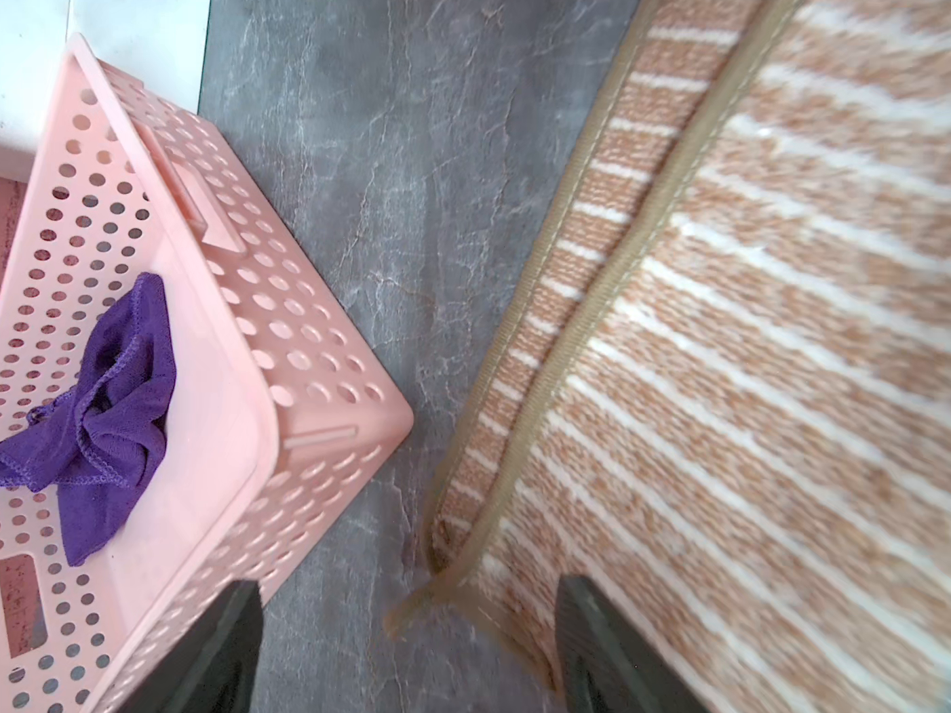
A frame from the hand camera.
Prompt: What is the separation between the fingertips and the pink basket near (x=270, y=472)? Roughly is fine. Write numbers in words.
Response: five centimetres

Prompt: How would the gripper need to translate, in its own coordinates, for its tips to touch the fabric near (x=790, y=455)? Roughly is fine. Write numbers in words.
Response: right ten centimetres; up one centimetre; forward three centimetres

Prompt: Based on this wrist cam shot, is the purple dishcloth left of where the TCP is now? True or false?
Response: true

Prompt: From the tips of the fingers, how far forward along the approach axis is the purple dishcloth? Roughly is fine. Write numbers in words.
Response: eighteen centimetres

